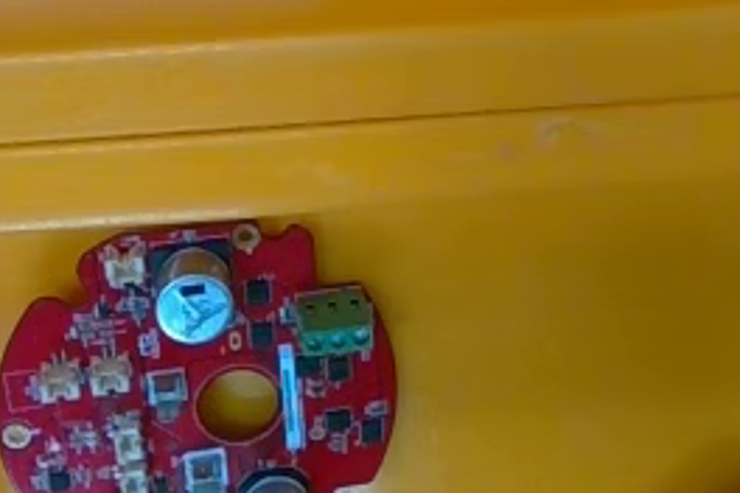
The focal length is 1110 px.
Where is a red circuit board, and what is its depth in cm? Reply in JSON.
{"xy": [68, 399], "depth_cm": 24.7}
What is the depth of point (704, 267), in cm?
25.9
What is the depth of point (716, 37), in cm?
17.7
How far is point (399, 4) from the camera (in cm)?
18.9
